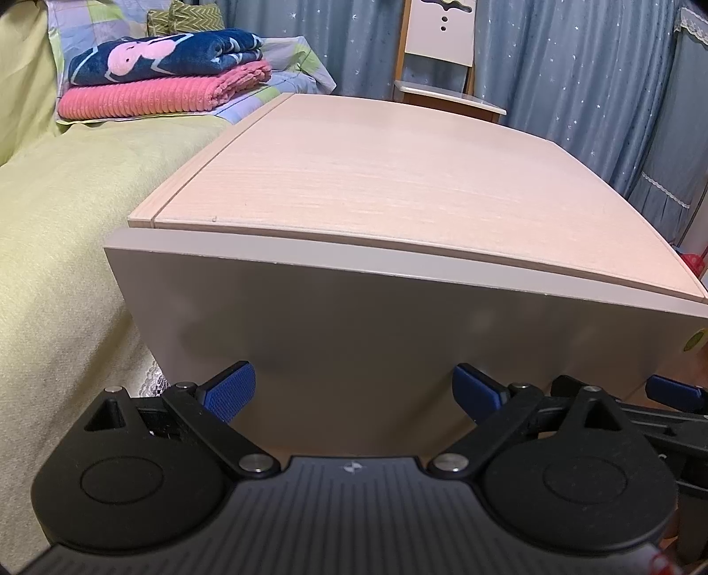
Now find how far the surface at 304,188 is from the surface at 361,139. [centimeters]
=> 10.3
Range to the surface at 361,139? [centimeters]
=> 23.7
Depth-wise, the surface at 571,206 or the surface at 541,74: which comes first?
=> surface at 571,206
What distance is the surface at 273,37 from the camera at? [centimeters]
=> 113.2
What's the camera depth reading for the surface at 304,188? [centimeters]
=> 16.3
